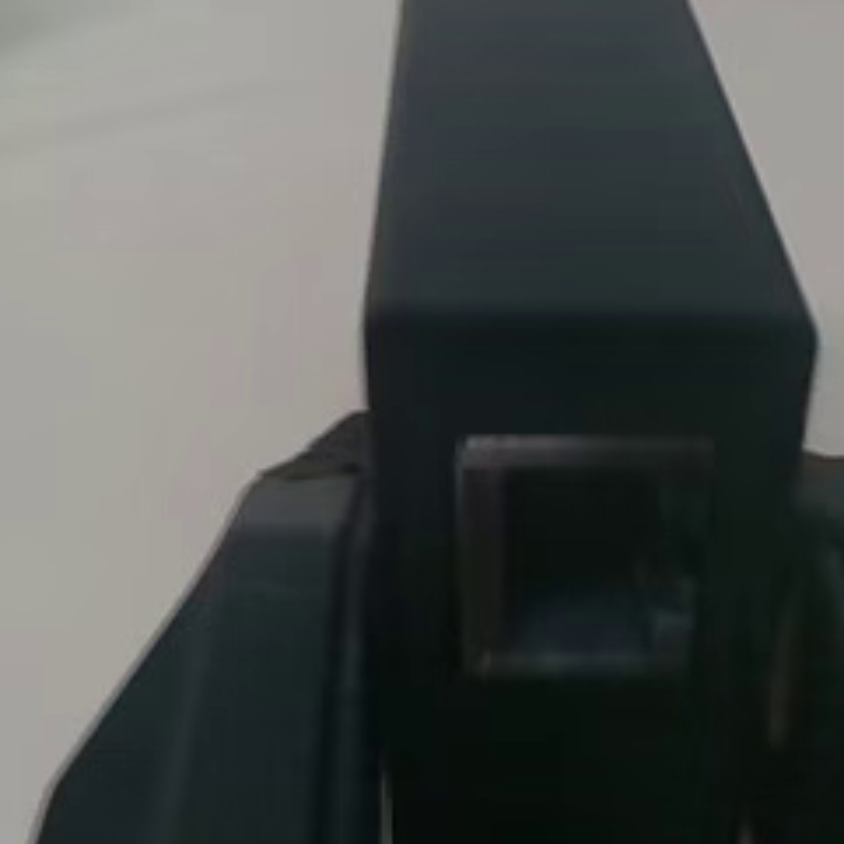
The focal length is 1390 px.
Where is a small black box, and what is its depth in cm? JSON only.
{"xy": [586, 316], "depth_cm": 6.7}
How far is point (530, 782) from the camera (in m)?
0.077
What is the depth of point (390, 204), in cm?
7.6
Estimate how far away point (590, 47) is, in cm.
9.7
